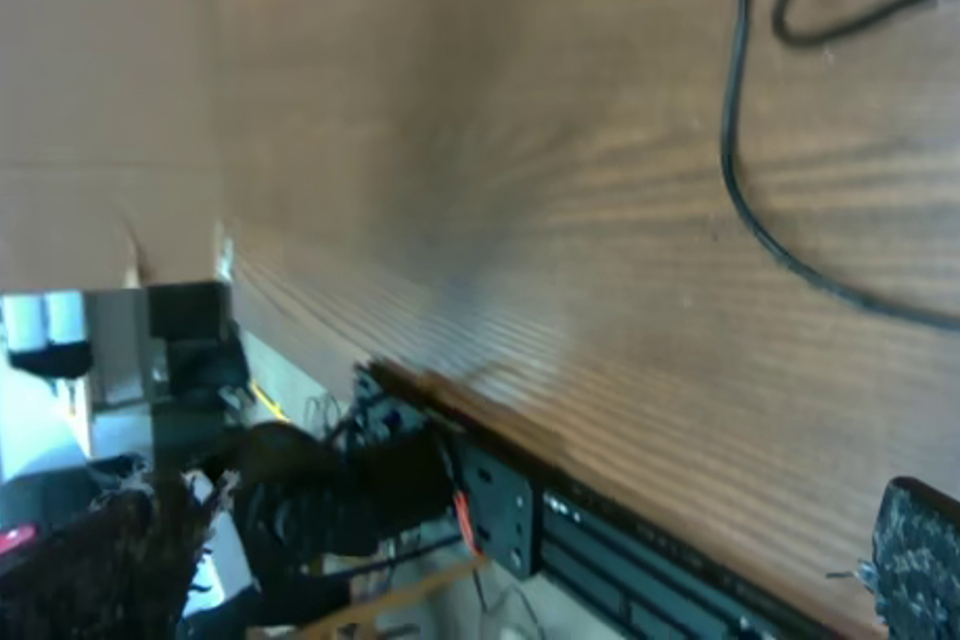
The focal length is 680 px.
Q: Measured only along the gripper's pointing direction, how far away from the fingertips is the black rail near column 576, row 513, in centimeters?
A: 21.2 centimeters
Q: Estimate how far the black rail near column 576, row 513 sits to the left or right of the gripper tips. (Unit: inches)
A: right 0.5 inches
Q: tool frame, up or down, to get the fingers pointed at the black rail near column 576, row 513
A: down
